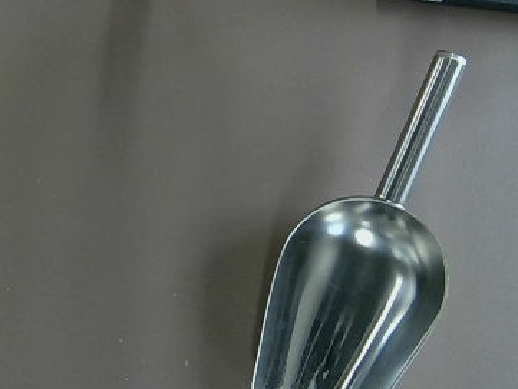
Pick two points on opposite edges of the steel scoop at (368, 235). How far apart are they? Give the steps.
Real span ≈ 8.3 cm
Edges: (305, 217), (443, 258)
Span in the image = sqrt((443 - 305)^2 + (258 - 217)^2) = 144 px
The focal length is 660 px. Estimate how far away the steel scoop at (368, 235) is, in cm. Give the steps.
Distance from the camera = focal length * real span / span in the image = 660 * 8.3 / 144 = 38.0 cm
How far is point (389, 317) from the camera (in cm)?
39.0
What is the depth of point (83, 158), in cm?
43.1
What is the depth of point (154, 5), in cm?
44.5
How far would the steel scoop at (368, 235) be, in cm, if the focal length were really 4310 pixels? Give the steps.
Distance from the camera = focal length * real span / span in the image = 4310 * 8.3 / 144 = 248.4 cm
